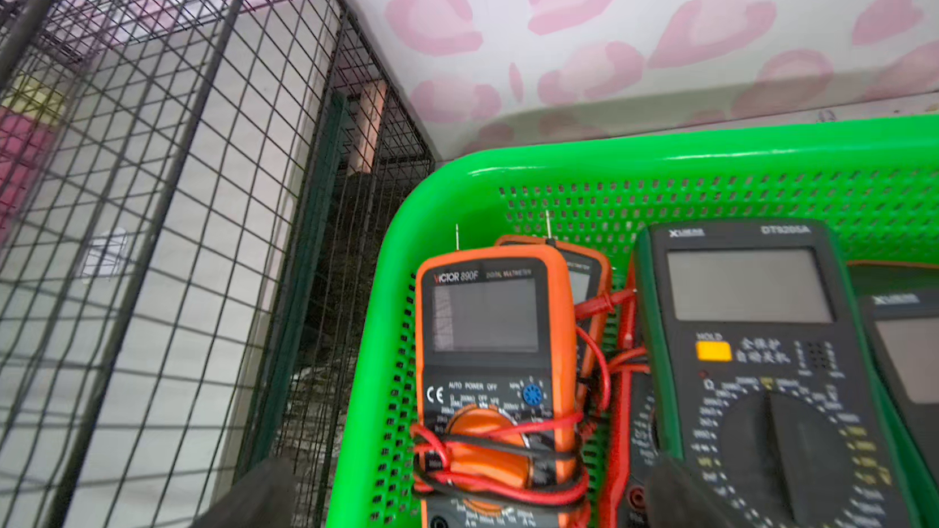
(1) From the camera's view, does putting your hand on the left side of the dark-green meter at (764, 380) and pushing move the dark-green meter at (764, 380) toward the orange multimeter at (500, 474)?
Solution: no
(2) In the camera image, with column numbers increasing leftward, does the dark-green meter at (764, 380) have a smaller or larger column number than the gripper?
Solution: smaller
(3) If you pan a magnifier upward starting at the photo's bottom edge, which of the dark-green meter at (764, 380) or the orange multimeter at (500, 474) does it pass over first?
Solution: the orange multimeter
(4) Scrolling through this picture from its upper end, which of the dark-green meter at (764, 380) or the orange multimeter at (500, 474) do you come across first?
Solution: the dark-green meter
